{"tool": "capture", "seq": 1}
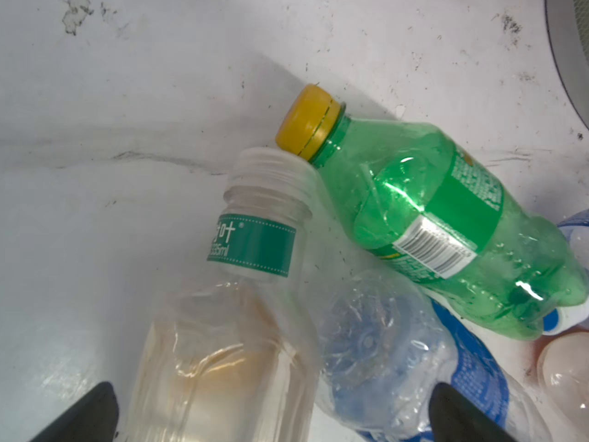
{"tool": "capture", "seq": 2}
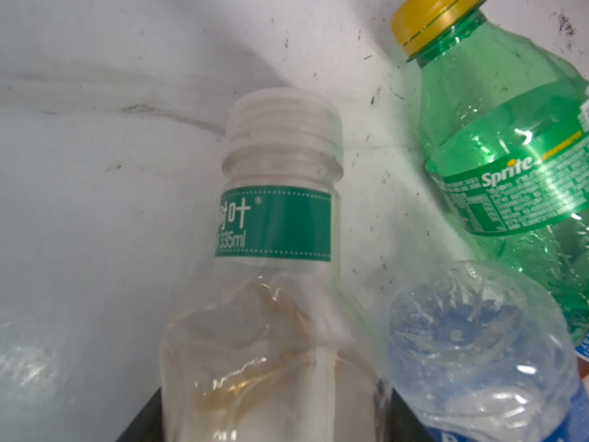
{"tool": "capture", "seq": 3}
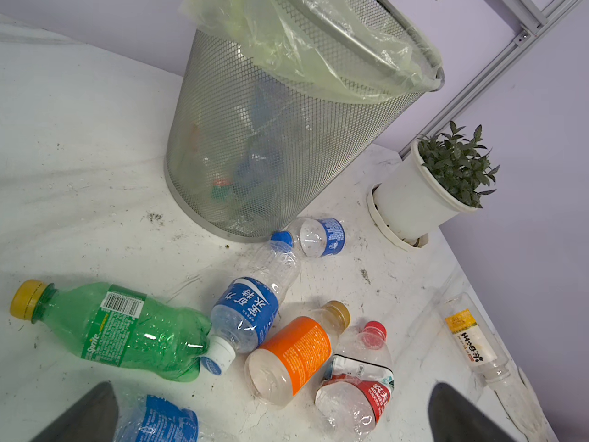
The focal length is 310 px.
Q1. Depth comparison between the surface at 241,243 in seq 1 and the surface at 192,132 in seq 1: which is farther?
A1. The surface at 192,132 in seq 1.

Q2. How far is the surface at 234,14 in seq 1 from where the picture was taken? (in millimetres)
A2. 159 millimetres.

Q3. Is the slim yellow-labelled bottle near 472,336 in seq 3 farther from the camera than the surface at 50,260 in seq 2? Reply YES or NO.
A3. YES.

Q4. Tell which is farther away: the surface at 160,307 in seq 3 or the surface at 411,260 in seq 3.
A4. The surface at 411,260 in seq 3.

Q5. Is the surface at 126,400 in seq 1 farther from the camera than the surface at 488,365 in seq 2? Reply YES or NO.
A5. YES.

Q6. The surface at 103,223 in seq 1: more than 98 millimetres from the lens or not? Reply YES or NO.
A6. YES.

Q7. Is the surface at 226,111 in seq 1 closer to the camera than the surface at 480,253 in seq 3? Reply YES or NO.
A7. YES.

